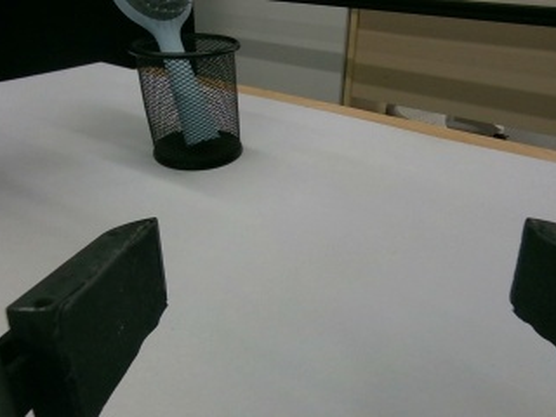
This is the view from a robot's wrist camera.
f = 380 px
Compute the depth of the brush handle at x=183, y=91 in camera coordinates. Maybe 302 mm.
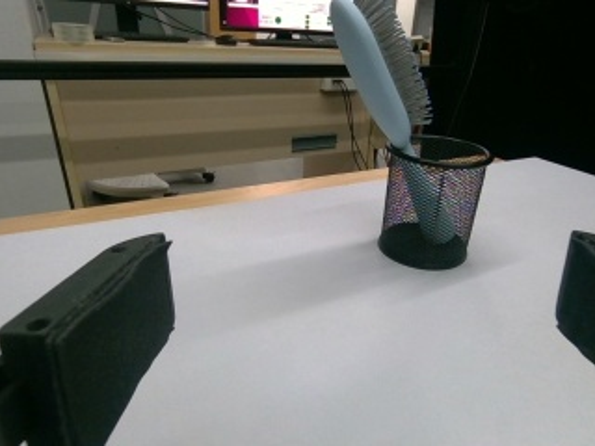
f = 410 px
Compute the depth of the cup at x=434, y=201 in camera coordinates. Maybe 320 mm.
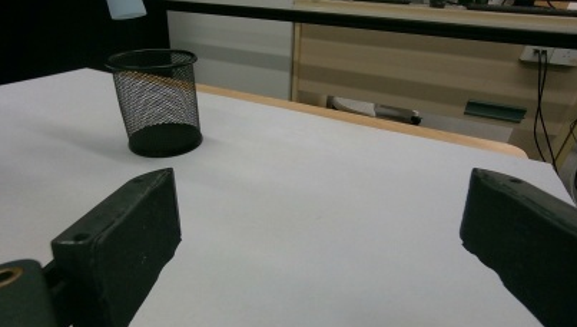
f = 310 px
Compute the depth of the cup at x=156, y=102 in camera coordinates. Maybe 312 mm.
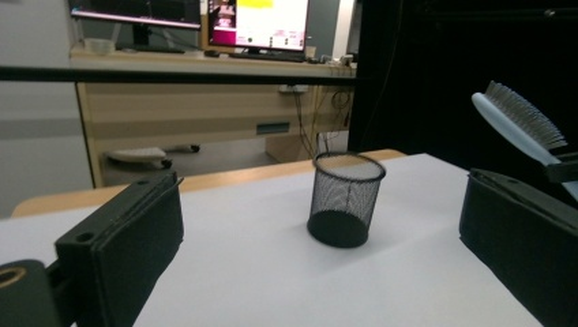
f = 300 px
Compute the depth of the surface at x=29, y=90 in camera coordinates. Maybe 1091 mm.
